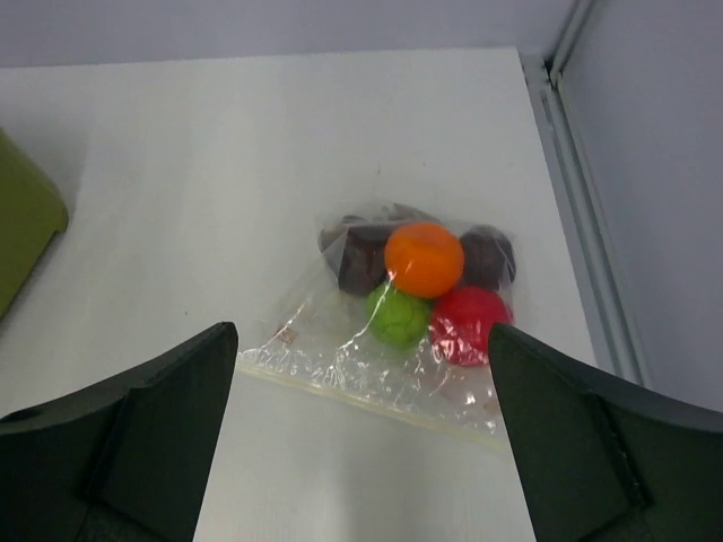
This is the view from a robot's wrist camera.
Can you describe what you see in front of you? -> A clear plastic bag holding orange, green, red and dark round items lies on a white surface, with two dark gripper fingers in the foreground and part of a green object at the left.
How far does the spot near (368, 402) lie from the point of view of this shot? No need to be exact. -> 455 millimetres
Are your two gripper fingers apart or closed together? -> My gripper fingers are apart.
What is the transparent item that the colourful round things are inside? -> A clear plastic bag
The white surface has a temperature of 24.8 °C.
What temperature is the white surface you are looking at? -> The white surface is at 24.8 °C.
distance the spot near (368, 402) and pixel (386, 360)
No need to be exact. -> 47 millimetres
